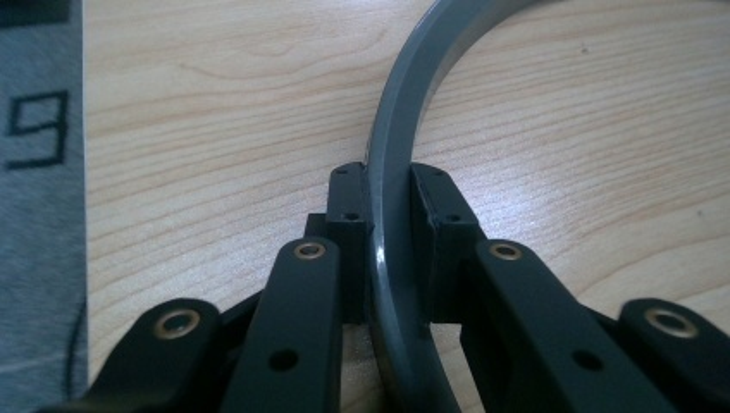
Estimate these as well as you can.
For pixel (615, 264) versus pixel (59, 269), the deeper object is pixel (59, 269).
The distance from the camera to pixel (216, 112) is 0.126 m.
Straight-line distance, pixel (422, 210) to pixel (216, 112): 0.083 m.
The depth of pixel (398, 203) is 0.090 m.
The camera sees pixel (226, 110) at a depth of 0.126 m.
